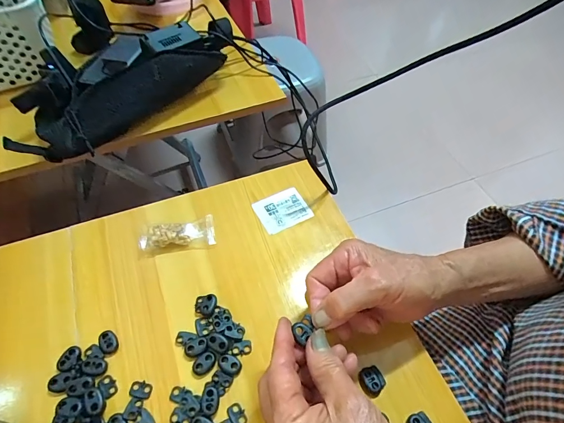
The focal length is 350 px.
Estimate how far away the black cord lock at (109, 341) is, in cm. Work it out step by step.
Edges: (108, 330), (108, 355)
Real size: about 2.3 cm
Size in the image = 355 - 330 = 25 px
Distance = focal length * real size / size in the image = 350 * 2.3 / 25 = 32.2 cm
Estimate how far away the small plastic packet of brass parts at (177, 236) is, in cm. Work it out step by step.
Edges: (139, 239), (214, 229)
Real size: about 8.3 cm
Size in the image = sqrt((214 - 139)^2 + (239 - 229)^2) = 76 px
Distance = focal length * real size / size in the image = 350 * 8.3 / 76 = 38.2 cm
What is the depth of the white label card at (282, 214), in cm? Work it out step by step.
Edges: (260, 221), (305, 201)
Real size: about 5.9 cm
Size in the image = sqrt((305 - 260)^2 + (221 - 201)^2) = 49 px
Distance = focal length * real size / size in the image = 350 * 5.9 / 49 = 42.1 cm
